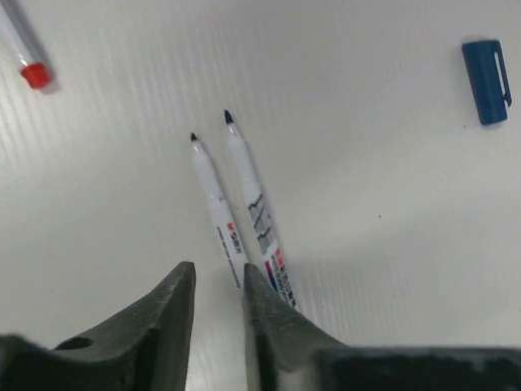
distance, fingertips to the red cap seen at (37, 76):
12.0 centimetres
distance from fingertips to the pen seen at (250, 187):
5.1 centimetres
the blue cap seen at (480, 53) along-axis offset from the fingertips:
10.3 centimetres
